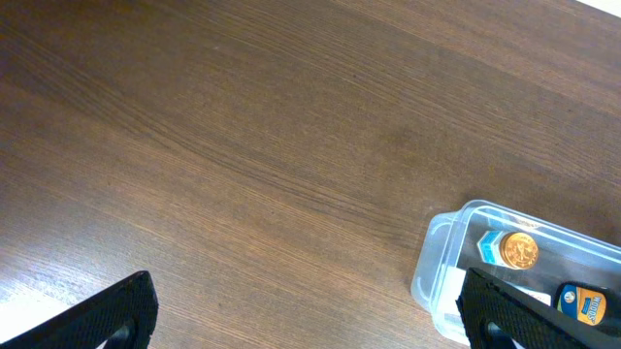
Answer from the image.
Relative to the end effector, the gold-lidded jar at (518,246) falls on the right.
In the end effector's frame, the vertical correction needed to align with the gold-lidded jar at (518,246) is 14.7 cm down.
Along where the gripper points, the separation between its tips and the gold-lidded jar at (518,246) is 20.1 cm.
